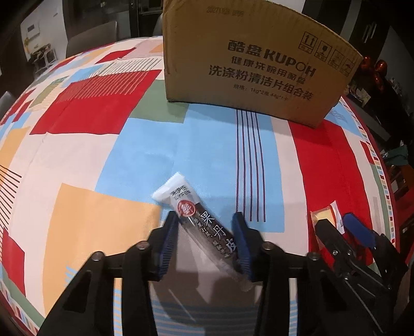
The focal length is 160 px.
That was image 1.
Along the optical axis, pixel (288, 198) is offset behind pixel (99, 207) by 2.2 cm.
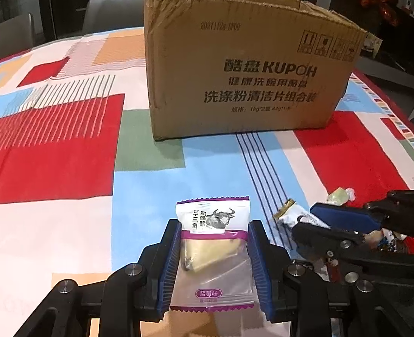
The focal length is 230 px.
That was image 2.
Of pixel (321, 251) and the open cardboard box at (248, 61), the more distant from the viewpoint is the open cardboard box at (248, 61).
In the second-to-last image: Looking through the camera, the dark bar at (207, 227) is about 11.0 cm away.
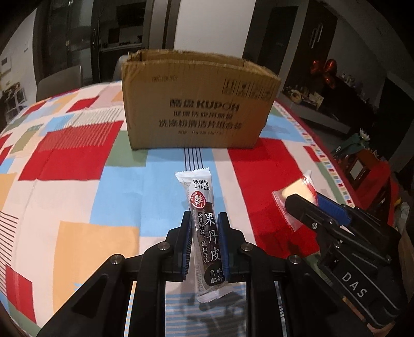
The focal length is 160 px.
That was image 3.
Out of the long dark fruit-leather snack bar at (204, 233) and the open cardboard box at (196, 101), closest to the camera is the long dark fruit-leather snack bar.
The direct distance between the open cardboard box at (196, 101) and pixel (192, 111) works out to 1.8 cm.
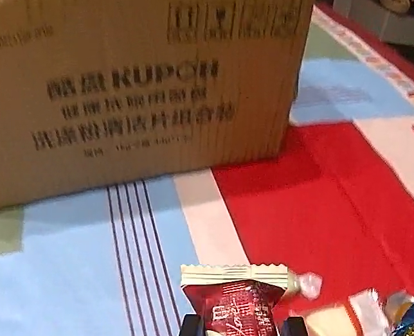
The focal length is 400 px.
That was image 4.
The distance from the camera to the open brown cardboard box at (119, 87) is 22.5 cm.
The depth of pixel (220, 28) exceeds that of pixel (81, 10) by 3.2 cm.
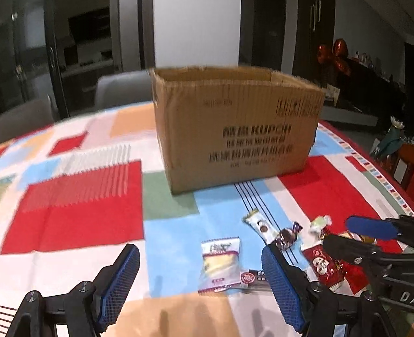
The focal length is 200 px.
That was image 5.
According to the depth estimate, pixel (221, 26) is 112.7 cm from the camera.
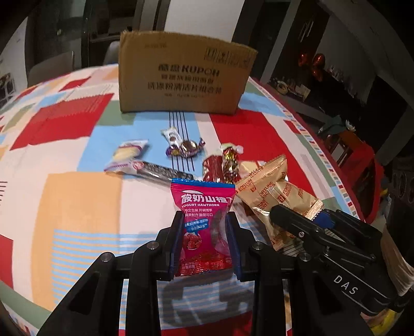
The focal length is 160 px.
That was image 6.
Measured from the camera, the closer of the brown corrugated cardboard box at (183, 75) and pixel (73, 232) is pixel (73, 232).
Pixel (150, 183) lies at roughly 17.7 cm from the camera.
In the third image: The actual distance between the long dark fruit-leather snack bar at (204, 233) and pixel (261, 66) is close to 356.1 cm.
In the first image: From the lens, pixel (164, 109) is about 18.5 cm away.
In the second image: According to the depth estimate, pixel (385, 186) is 23.5 cm from the camera.
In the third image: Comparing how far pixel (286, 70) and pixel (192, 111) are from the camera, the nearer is pixel (192, 111).
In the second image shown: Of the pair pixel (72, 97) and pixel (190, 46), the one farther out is pixel (72, 97).
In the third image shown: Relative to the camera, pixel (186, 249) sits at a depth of 7.8 cm.
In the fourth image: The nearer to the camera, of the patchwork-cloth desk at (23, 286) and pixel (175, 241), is the patchwork-cloth desk at (23, 286).
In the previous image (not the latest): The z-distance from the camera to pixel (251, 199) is 27.0 cm.
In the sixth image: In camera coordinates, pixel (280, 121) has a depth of 37.7 cm.
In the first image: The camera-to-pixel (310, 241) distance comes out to 12.2 cm.
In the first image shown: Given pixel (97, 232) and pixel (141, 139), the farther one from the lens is pixel (141, 139).
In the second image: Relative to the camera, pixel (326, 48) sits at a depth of 18.8 cm.
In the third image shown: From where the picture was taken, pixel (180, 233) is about 8.8 cm away.
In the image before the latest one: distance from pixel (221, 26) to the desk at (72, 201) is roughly 138.9 cm
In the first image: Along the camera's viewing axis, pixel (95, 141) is 15.4 cm out.
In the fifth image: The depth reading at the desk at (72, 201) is 25.4 cm.
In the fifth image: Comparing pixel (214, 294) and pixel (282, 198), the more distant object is pixel (282, 198).
